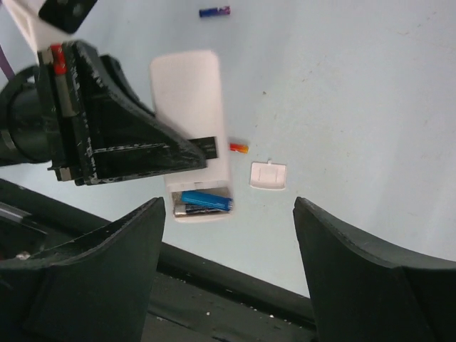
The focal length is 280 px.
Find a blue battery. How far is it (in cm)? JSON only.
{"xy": [194, 197], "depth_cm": 22.1}
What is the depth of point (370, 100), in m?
0.385
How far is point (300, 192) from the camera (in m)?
0.392
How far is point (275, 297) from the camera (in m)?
0.400
